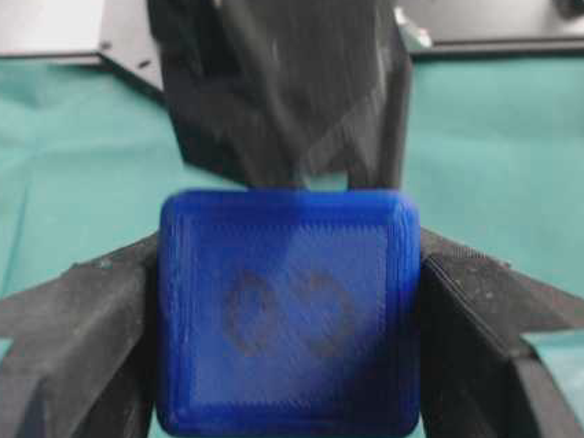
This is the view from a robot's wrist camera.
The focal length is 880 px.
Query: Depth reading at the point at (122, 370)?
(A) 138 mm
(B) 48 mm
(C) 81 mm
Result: A
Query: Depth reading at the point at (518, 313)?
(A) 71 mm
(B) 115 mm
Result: B
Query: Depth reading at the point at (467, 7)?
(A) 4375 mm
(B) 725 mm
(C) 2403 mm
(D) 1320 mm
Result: B
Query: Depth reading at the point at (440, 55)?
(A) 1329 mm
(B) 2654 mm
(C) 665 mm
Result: C
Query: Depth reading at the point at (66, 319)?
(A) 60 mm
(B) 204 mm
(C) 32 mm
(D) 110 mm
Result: D
